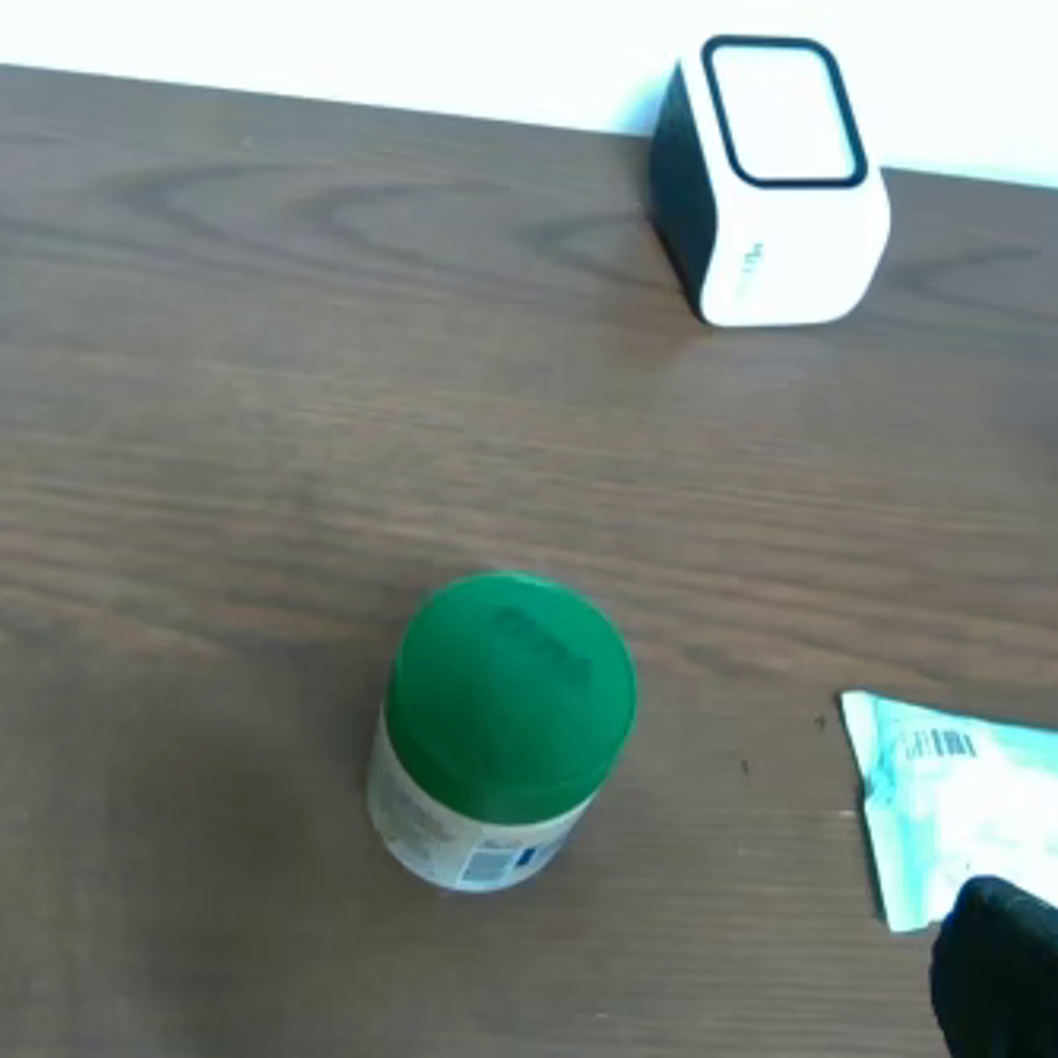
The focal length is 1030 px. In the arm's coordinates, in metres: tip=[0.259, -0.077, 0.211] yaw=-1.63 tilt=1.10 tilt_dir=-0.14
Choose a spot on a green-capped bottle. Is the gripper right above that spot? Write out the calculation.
Green-capped bottle: pixel (505, 726)
Spot straight below the gripper: below the picture
Offset right in the picture: about 0.038 m
Offset up in the picture: about 0.095 m
Picture right, in the arm's axes = (cos(yaw), sin(yaw)) = (cos(-1.63), sin(-1.63)) = (-0.059, -0.998)
Picture up, in the arm's axes = (-sin(yaw), cos(yaw)) = (0.998, -0.059)
Move = offset right * picture right + offset up * picture up = 0.038 * (-0.059, -0.998) + 0.095 * (0.998, -0.059) = (0.093, -0.044) m
New position = tip + move = (0.259, -0.077) + (0.093, -0.044) = (0.352, -0.121) m
Length of the move = sqrt(0.093^2 + (-0.044)^2) = 0.103 m
Lined up (within 0.02 m)? 0.103 >= 0.02, so no
